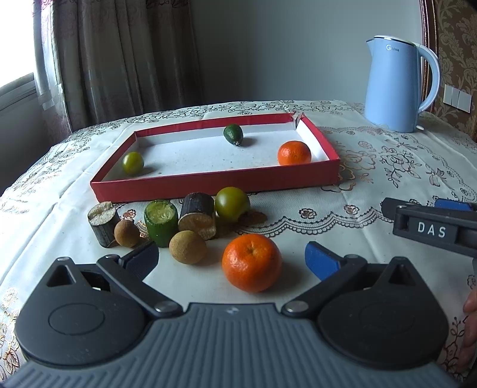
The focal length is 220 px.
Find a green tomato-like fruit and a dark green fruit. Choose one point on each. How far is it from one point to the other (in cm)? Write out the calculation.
Green tomato-like fruit: at (231, 203), depth ≈ 20.5 cm
Dark green fruit: at (233, 134), depth ≈ 35.1 cm
Gap across the image ≈ 10.1 cm
Depth gap = 35.1 − 20.5 = 14.6 cm
Distance = √(gap across the image² + depth gap²) = √(10.1² + 14.6²) = 17.8 cm
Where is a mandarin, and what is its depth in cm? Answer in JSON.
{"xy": [294, 152], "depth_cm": 26.2}
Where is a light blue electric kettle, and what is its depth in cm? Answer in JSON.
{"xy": [398, 83], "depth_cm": 35.7}
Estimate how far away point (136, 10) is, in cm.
65.8
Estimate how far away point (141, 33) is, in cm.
74.0
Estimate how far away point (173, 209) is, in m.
0.199
